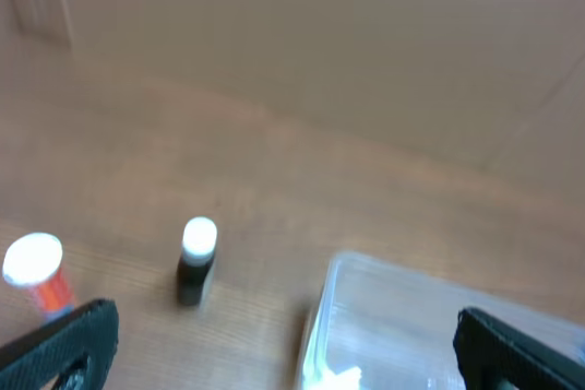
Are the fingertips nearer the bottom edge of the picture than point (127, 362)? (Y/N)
N
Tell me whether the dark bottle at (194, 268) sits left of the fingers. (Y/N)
Y
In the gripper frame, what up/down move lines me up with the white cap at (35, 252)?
0.073 m down
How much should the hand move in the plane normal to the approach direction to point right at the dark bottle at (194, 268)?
0.085 m to the left / 0.136 m down
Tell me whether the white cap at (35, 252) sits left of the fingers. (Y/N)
Y
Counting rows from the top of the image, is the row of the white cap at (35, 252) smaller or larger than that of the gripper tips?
smaller
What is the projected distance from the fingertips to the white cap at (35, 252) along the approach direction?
about 0.131 m
